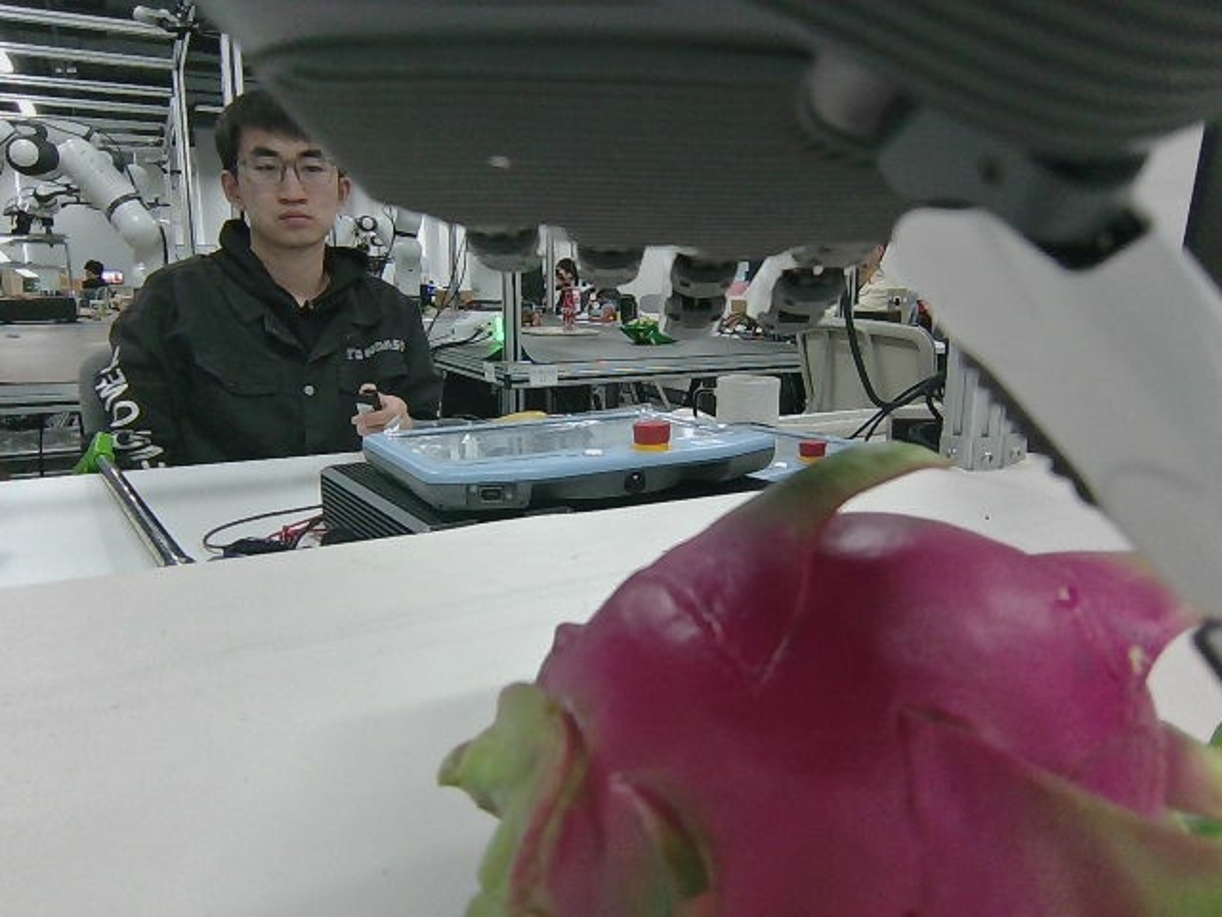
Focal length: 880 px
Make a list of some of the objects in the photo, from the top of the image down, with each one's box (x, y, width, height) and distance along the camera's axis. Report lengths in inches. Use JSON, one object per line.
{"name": "gray plastic chair", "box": [78, 344, 35, 99], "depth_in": 50.2}
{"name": "pink dragon fruit", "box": [441, 445, 781, 472], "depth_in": 5.3}

